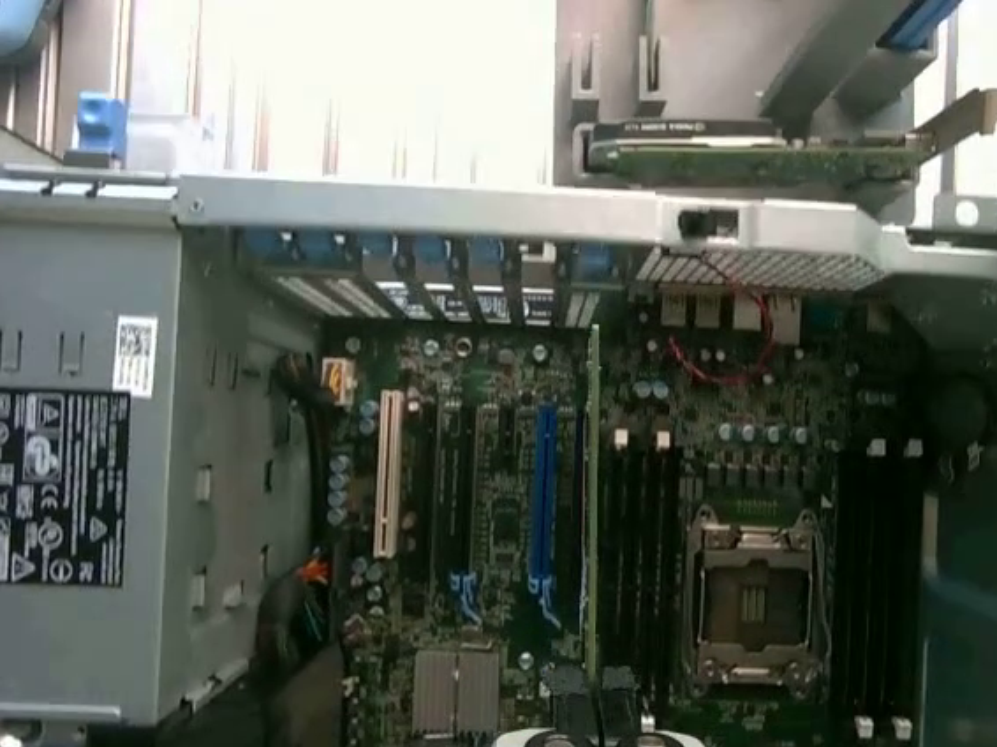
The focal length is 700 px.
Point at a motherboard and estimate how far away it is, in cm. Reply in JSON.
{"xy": [730, 418], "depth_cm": 37.6}
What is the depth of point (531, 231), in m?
0.225
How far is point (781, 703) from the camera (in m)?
0.374
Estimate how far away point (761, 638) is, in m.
0.371
